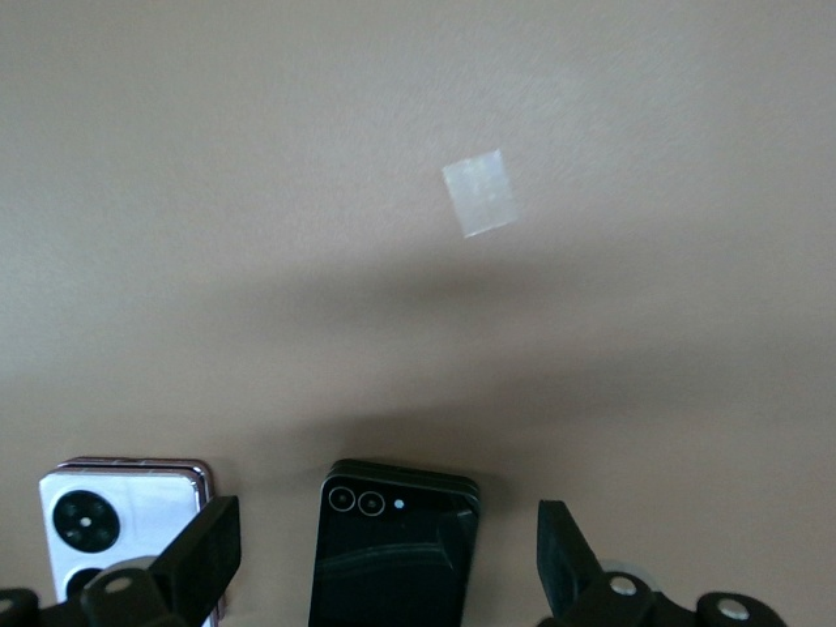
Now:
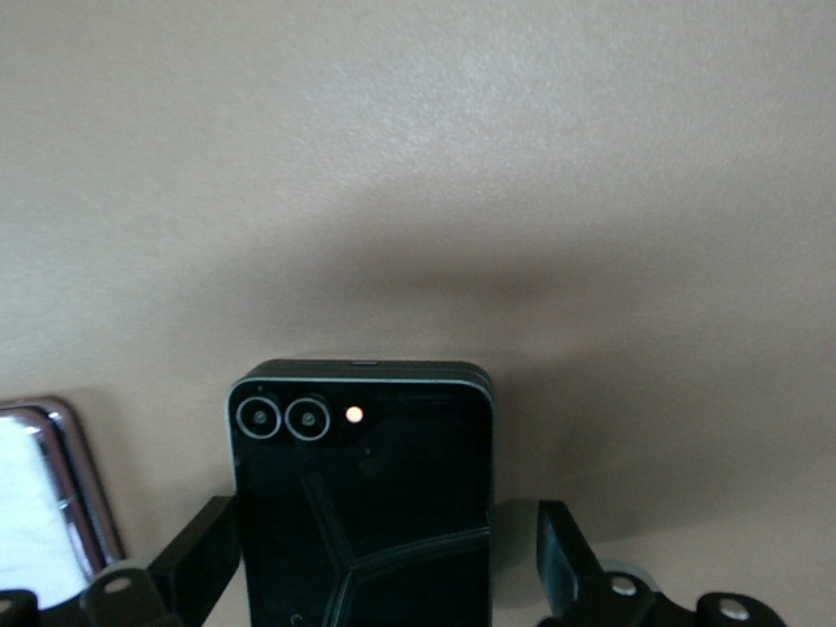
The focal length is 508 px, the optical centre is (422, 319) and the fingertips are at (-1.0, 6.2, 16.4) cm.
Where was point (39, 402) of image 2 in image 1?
[191, 464]
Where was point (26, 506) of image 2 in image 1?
[169, 529]
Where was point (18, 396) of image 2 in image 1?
[177, 457]
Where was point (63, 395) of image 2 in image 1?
[204, 459]
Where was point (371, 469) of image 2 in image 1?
[403, 536]
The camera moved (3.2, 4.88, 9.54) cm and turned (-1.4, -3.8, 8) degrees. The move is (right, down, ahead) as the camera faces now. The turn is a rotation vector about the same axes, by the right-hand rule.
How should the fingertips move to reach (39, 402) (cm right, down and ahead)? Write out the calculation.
Match in image 1: (191, 464)
Lens distortion: small
Without the rotation = (191, 464) rotated by (1.4, 3.8, -8) degrees = (252, 474)
Shift in x = 252 − 39 = 213 px
Pixels from centre = 252 − 422 = -170 px
Depth = (focal length × move right − pixels from centre × move ahead) ÷ shift = (508 × 3.2 − (-170) × 9.54) ÷ 213 = (1625.6 − (-1621.8)) ÷ 213 = 3247.4 ÷ 213 = 15.2 cm
Right of the camera ≈ -11.6 cm
Down from the camera ≈ 2.6 cm
From the fingertips = (right, down, depth) − fingertips = (-11.6, 2.6, 15.2) − (-1.0, 6.2, 16.4) = (-10.6, -3.6, -1.2) cm
If I closed now, would that point be between the fingertips? no
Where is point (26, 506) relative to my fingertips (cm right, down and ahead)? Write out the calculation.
Match in image 1: (169, 529)
Lens distortion: small
Without the rotation = (169, 529) rotated by (1.4, 3.8, -8) degrees = (241, 539)
Shift in x = 241 − 26 = 215 px
Pixels from centre = 241 − 422 = -181 px
Depth = (focal length × move right − pixels from centre × move ahead) ÷ shift = (508 × 3.2 − (-181) × 9.54) ÷ 215 = (1625.6 − (-1726.74)) ÷ 215 = 3352.34 ÷ 215 = 15.6 cm
Right of the camera ≈ -12.3 cm
Down from the camera ≈ 5.8 cm
From the fingertips = (right, down, depth) − fingertips = (-12.3, 5.8, 15.6) − (-1.0, 6.2, 16.4) = (-11.3, -0.4, -0.8) cm
If I closed now, would that point be between the fingertips? no
